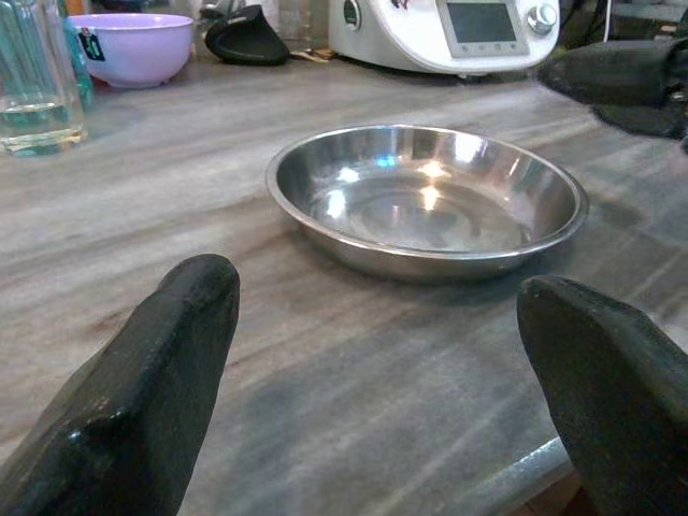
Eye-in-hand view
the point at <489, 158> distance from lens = 253 mm
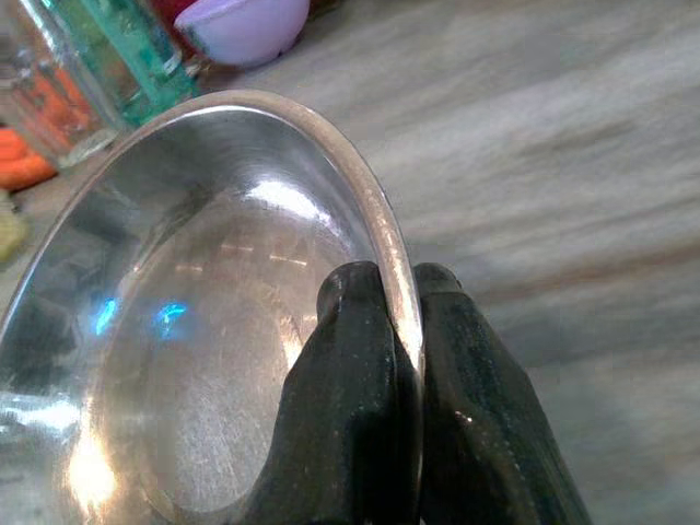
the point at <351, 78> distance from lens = 275 mm
